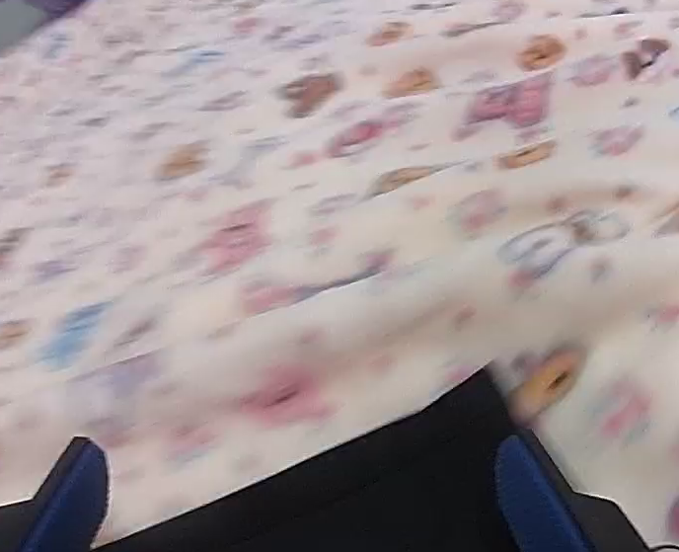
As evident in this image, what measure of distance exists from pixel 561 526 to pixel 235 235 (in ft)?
0.684

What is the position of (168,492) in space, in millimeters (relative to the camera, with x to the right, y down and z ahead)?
(-58, 74, 192)

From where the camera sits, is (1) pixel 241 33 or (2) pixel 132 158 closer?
(2) pixel 132 158

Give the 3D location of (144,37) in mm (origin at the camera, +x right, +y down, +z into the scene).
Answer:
(-205, -255, 591)

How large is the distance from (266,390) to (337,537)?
0.064 metres

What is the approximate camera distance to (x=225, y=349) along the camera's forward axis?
214 millimetres

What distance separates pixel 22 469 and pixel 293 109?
237 millimetres

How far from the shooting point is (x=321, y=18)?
0.431 metres

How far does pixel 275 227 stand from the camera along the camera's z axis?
0.852 feet

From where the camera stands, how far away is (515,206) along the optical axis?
20.6 cm

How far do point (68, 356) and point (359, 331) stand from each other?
141 millimetres

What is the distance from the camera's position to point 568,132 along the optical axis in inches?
8.55

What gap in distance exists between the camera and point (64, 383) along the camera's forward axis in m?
0.227

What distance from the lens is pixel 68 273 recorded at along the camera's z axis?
318mm

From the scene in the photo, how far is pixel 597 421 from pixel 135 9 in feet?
2.338

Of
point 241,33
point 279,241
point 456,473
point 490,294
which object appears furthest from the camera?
point 241,33

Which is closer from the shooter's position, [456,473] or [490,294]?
[456,473]

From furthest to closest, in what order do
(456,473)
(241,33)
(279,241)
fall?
(241,33)
(279,241)
(456,473)

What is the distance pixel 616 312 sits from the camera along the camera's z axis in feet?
0.535

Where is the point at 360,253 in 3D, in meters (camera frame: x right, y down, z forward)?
(0.008, -0.008, 0.225)

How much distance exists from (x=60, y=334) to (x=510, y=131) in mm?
224

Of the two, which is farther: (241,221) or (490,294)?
(241,221)

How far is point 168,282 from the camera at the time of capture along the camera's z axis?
0.853 ft
